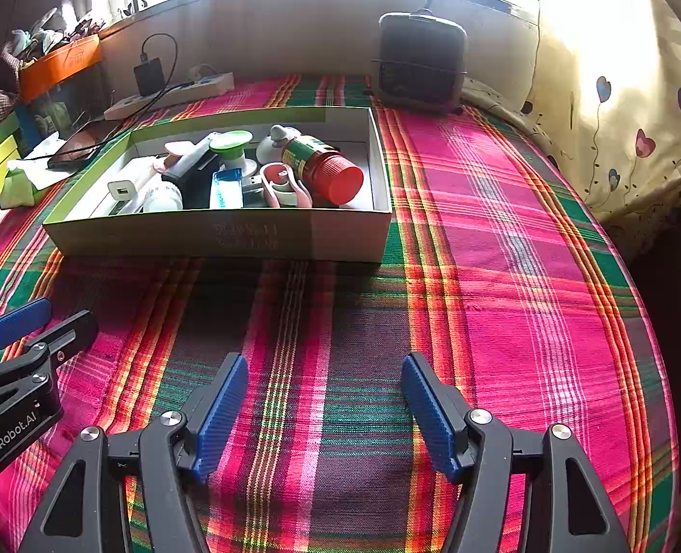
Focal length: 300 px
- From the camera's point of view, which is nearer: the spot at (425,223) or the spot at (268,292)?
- The spot at (268,292)
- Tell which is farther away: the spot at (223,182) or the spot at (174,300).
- The spot at (223,182)
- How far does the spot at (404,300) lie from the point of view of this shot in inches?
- 5.8 in
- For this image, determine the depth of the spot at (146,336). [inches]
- 5.0 in
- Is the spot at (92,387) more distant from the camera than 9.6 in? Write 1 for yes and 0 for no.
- 0
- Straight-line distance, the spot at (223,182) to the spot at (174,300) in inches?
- 3.3 in
